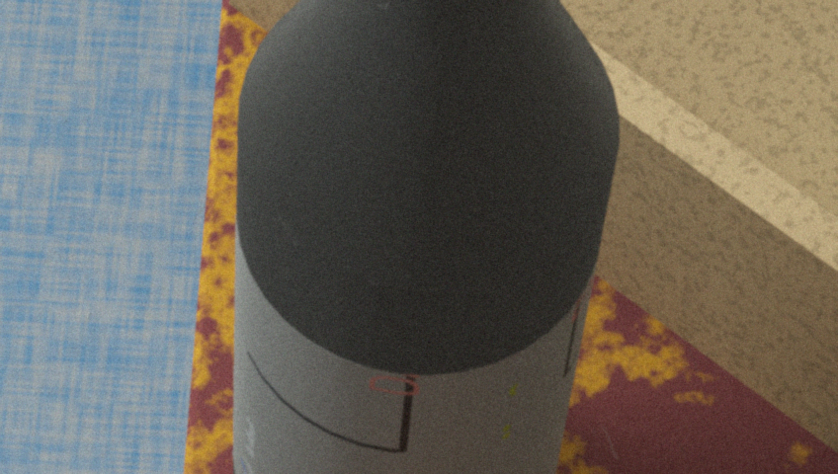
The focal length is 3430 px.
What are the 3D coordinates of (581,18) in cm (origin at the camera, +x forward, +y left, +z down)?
(91.5, -4.3, -5.8)

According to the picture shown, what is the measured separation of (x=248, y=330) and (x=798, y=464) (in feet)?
0.621

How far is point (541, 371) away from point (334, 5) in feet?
0.355

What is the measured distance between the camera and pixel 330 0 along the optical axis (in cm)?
64.5

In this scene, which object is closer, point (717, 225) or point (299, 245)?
point (299, 245)

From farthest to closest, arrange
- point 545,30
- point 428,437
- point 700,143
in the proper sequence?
point 700,143
point 428,437
point 545,30

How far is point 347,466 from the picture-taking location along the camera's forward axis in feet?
2.405

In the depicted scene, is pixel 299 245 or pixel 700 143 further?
pixel 700 143

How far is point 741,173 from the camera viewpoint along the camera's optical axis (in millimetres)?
808

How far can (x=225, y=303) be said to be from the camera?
34.21 inches

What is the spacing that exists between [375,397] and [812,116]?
23.9 centimetres

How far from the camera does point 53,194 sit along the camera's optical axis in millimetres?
1841

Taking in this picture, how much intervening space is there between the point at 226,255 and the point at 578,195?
22.6 cm

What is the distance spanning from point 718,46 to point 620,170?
92 mm

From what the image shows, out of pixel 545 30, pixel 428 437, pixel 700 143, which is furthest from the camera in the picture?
pixel 700 143

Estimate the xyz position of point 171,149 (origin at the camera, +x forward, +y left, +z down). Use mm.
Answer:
(1859, 134, -47)

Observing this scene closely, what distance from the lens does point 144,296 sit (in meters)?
1.813

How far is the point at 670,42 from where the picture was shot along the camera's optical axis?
35.91 inches

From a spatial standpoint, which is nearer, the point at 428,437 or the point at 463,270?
the point at 463,270

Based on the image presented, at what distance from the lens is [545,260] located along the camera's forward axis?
66.7 cm

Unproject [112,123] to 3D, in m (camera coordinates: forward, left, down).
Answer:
(1.865, 0.167, -0.061)

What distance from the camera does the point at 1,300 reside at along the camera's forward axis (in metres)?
1.807

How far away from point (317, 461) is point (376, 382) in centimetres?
4.7
